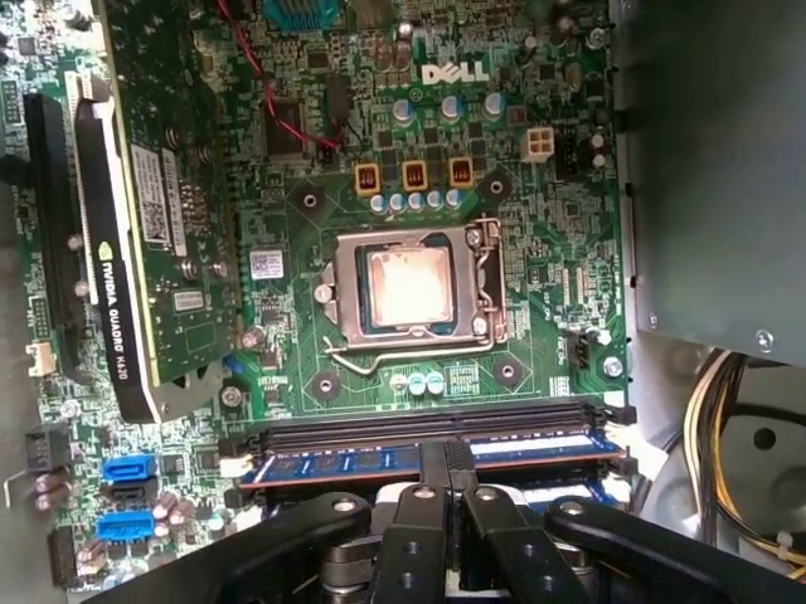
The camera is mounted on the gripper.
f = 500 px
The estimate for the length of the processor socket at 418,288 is 7.6 cm.
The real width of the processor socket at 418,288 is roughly 4.6 cm.
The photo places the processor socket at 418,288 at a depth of 19.8 cm.
